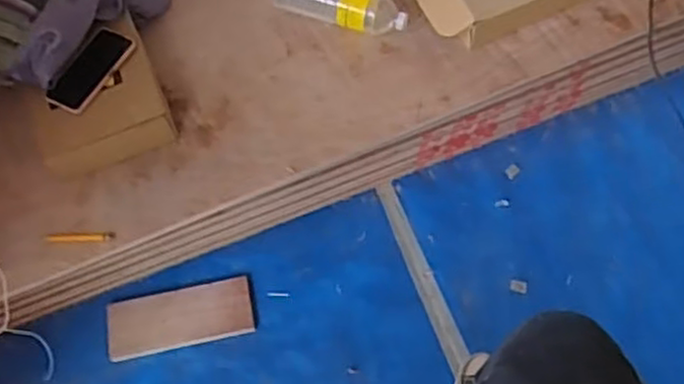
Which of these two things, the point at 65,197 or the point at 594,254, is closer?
the point at 65,197

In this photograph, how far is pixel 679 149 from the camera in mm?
1388

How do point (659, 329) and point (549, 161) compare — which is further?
point (549, 161)

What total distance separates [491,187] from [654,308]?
0.359 m

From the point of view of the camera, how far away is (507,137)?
1446mm

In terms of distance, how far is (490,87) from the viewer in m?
1.249

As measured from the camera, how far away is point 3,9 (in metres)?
1.119

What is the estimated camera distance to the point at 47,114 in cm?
115.1

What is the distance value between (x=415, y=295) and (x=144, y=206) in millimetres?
493

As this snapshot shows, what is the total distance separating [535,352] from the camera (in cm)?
51.4

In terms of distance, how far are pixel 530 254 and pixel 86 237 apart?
0.769m

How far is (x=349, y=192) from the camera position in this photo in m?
1.369

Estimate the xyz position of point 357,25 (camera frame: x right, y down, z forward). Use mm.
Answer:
(27, -286, 1249)

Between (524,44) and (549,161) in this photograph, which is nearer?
(524,44)

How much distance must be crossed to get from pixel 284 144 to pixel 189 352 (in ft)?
1.335

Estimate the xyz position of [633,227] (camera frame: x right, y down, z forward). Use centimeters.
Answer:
(53.3, 6.5, 131.5)

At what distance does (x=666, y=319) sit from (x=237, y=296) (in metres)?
0.750

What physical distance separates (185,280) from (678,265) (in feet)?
2.902

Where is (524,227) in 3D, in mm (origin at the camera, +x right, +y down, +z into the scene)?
(340, 66, 1349)

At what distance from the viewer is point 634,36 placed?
1300mm

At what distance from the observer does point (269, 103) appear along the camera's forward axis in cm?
123.3
